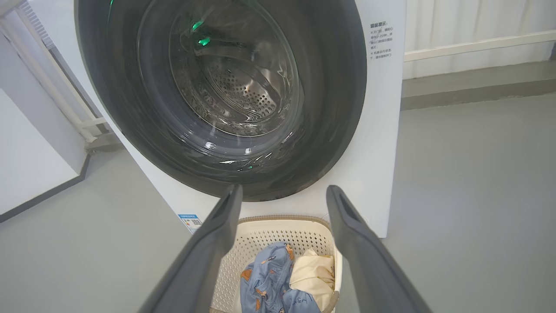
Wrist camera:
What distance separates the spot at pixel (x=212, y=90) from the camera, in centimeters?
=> Around 43.4 centimeters
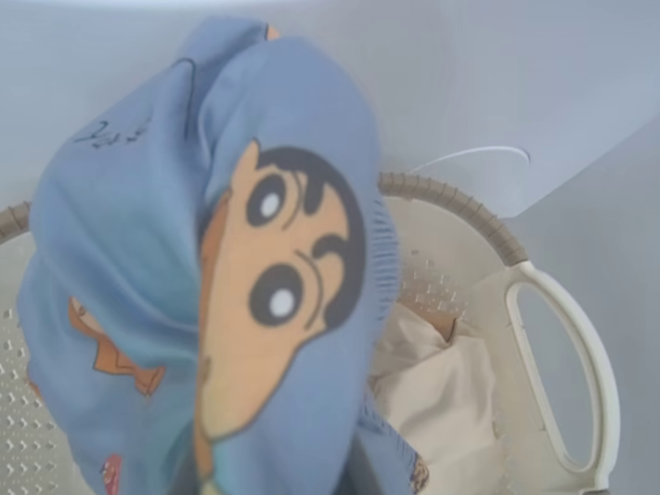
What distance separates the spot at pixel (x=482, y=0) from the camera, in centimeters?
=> Around 18.5 centimeters
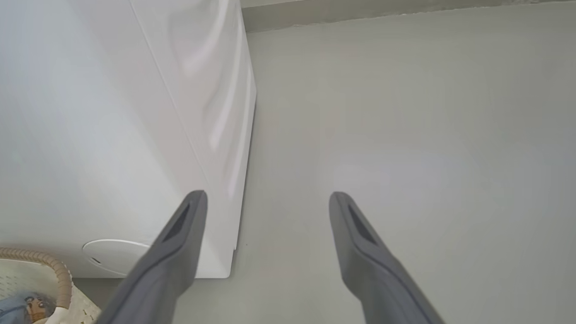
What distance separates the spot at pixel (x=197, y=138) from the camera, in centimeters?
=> Around 30.9 centimeters
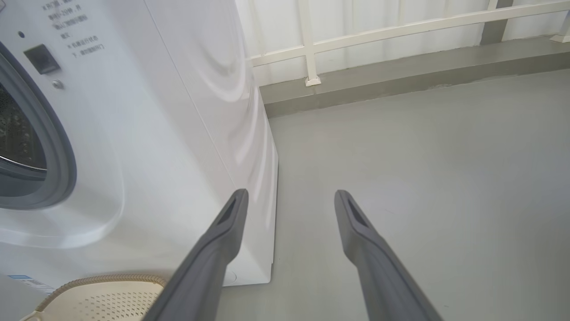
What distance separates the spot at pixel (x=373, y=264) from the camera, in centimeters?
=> Around 7.0 centimeters
